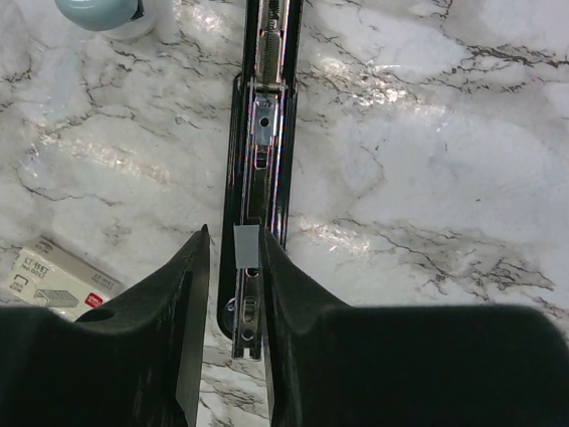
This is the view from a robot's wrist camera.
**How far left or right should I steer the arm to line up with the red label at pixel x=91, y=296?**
8.0 cm left.

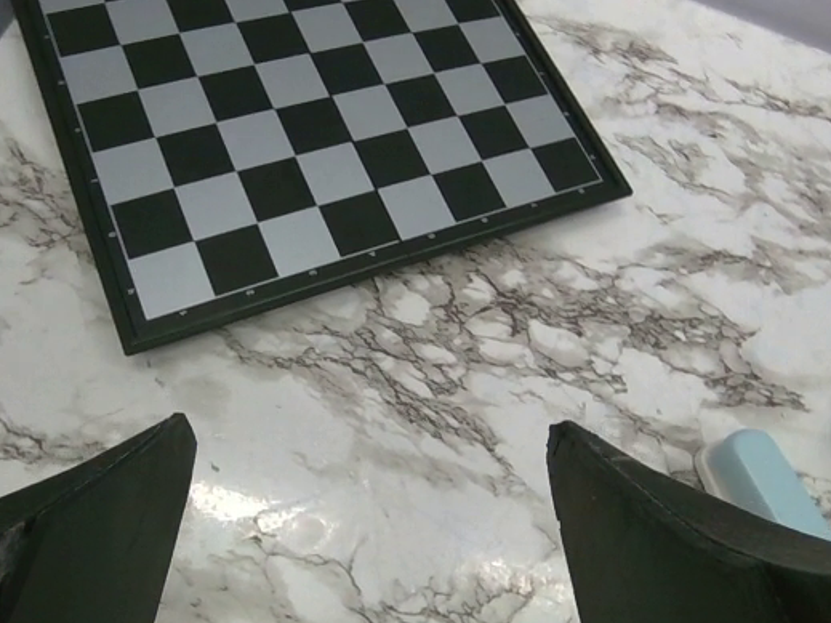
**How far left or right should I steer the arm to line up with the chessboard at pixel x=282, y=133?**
6.0 cm left.

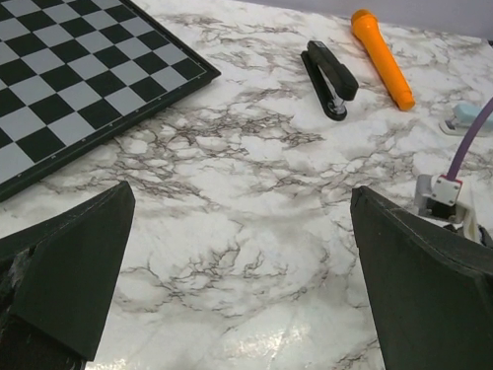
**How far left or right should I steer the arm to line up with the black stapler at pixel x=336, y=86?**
12.3 cm right.

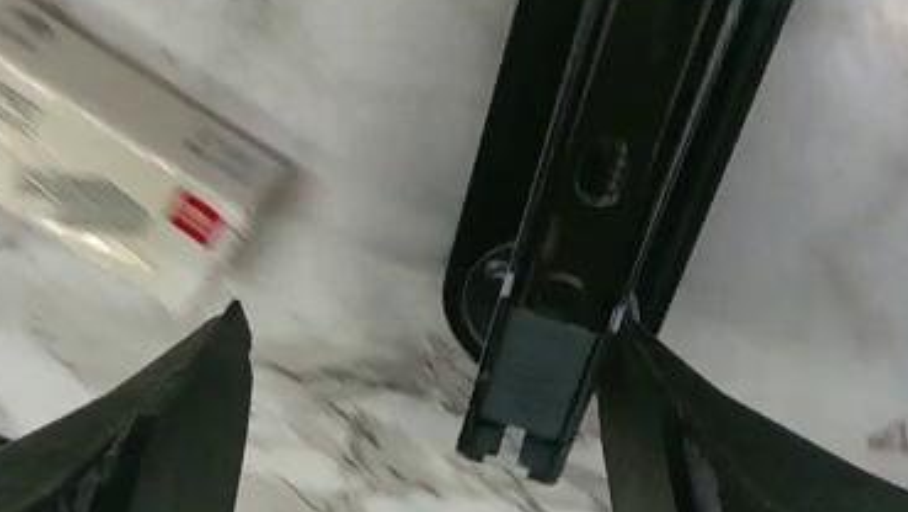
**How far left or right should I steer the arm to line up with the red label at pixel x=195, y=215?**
3.6 cm left.

